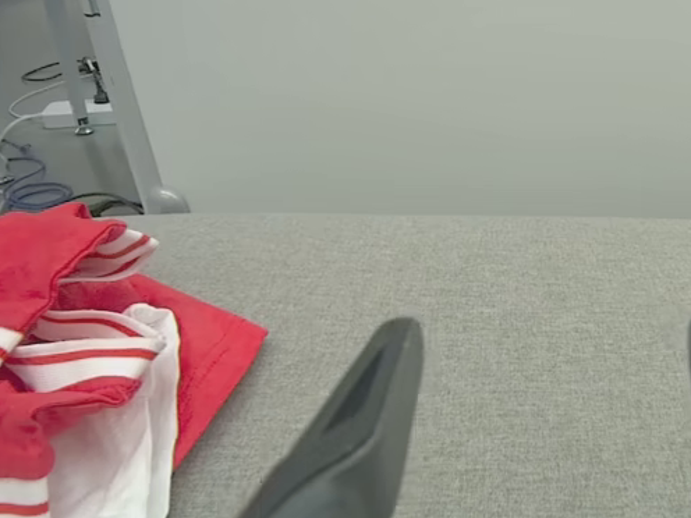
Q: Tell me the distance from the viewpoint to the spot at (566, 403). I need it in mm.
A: Approximately 278 millimeters
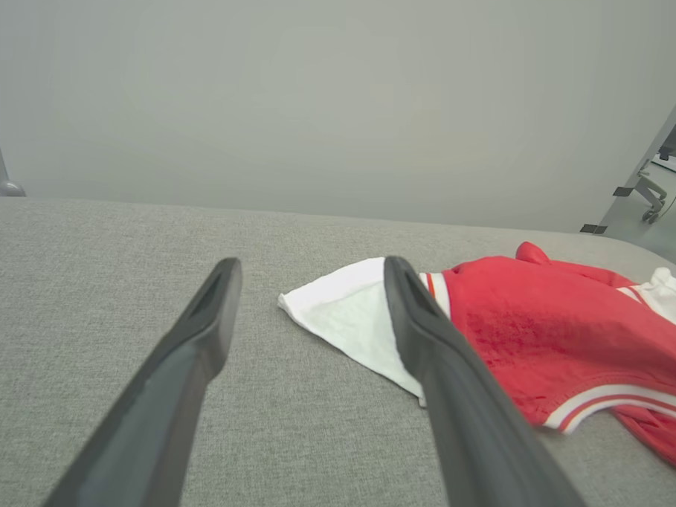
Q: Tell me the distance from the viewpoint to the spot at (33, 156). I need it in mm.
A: Approximately 544 millimeters
